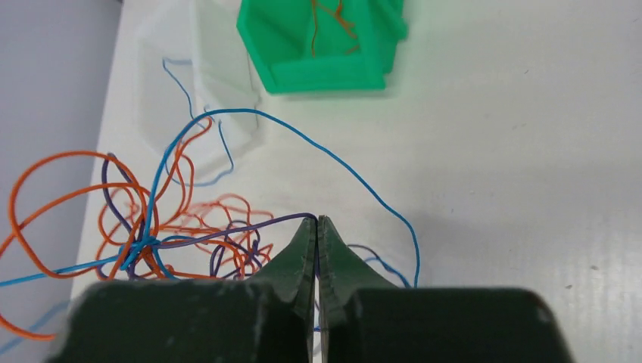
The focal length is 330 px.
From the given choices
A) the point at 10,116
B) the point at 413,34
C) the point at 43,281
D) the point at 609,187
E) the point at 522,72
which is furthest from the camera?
the point at 43,281

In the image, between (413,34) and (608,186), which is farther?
(413,34)

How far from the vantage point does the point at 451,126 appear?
0.781ft

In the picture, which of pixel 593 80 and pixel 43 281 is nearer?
pixel 593 80

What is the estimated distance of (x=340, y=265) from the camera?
8.9 centimetres

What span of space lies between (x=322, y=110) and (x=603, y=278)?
0.767 ft

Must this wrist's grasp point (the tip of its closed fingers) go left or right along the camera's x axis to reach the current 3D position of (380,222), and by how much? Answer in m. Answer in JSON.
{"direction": "right", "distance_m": 0.048}

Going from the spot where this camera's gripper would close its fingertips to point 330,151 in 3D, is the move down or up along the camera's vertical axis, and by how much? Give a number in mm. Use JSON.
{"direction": "up", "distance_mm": 47}

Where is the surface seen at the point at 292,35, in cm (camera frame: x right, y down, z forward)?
(-2.7, -14.1, 30.8)

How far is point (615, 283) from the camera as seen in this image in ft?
0.58

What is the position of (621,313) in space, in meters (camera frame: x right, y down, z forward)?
(0.160, 0.069, 0.173)

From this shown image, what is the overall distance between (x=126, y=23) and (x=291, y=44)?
463mm

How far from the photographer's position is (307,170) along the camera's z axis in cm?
30.5

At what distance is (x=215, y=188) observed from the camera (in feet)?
1.24

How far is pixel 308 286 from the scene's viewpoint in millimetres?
73

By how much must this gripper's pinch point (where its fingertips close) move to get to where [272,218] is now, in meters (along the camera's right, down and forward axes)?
(-0.047, 0.016, 0.172)

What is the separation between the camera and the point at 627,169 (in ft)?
0.59

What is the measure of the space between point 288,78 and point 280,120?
0.06 m

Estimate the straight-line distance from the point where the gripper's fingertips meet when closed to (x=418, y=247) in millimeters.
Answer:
118

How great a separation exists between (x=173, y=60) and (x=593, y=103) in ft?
1.39

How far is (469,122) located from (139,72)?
1.138 ft

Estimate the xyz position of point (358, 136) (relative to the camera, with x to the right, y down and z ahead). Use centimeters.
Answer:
(3.2, -4.1, 28.1)

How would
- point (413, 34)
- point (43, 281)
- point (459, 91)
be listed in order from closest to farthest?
point (459, 91) < point (413, 34) < point (43, 281)

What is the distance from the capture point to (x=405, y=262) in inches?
9.53

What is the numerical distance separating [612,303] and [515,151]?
9.9 centimetres

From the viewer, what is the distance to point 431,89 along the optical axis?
0.822ft
